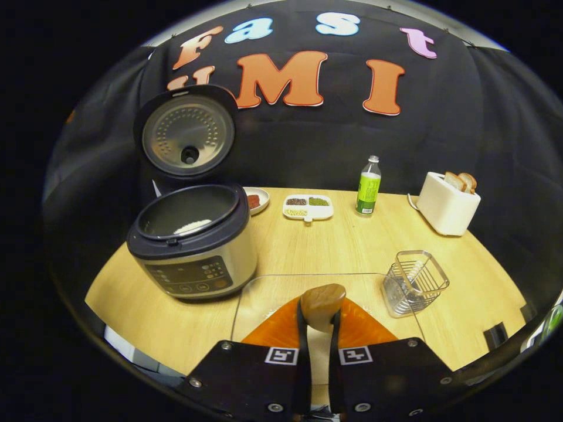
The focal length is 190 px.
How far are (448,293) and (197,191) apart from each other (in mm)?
615

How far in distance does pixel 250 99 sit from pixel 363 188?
2.010ft

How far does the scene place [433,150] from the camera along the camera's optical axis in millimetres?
606

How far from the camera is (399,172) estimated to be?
70.8 centimetres

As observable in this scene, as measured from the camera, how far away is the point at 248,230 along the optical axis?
297 millimetres

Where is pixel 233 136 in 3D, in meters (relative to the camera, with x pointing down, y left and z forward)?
(-0.174, 0.105, 0.355)

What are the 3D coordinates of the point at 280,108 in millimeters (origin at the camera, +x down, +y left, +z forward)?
(-468, 23, 660)

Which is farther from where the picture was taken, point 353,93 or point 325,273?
point 353,93

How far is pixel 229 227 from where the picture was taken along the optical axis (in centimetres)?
25.8

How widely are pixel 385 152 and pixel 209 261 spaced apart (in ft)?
2.553

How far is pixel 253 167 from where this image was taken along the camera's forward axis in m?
0.826

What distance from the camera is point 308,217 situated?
22.20 inches

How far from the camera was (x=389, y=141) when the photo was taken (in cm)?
64.6

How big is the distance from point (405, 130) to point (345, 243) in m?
0.617

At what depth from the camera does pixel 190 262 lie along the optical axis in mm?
225

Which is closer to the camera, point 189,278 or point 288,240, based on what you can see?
point 189,278

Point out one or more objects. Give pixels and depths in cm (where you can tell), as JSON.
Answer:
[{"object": "empty wire chopstick holder", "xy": [415, 282]}, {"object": "open rice cooker", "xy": [193, 246], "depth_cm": 22.2}]

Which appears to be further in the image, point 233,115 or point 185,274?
point 233,115
